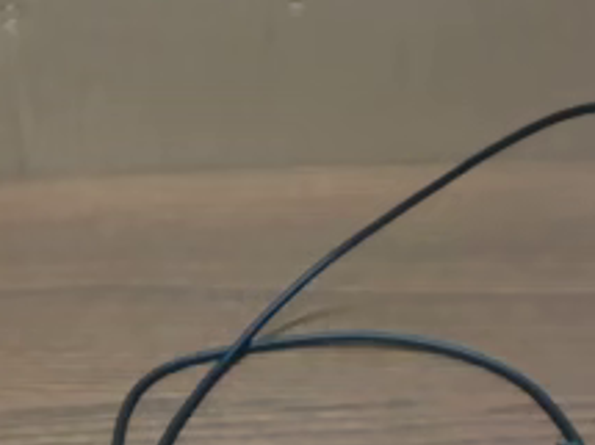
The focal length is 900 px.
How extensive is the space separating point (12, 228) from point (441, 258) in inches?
10.33

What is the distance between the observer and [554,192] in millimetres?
595

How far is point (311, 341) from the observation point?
1.473 feet

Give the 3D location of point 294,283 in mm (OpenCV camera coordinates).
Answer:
(-3, 31, 475)

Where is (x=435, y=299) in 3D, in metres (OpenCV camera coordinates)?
(0.067, 0.039, 0.483)

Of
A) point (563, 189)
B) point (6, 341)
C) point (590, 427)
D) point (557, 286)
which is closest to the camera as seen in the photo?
point (590, 427)

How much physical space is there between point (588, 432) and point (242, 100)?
0.320 metres

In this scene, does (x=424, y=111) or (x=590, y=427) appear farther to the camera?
(x=424, y=111)

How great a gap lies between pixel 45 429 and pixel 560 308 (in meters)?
0.258

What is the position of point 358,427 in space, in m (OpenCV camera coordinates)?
(0.024, 0.086, 0.394)

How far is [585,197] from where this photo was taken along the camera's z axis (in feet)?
1.925

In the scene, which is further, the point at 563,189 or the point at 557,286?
the point at 563,189

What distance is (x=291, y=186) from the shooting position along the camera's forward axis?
0.610 m

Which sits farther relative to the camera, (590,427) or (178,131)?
(178,131)

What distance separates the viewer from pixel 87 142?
0.627 metres

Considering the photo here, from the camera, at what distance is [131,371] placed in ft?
1.393

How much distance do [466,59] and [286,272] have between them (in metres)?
0.206

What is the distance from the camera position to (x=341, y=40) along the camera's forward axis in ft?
1.989

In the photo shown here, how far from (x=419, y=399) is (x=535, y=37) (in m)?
0.297

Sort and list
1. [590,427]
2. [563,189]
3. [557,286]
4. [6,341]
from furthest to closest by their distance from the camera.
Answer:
[563,189] → [557,286] → [6,341] → [590,427]

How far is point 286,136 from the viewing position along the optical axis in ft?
2.079

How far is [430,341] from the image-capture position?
0.446m

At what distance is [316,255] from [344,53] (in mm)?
157
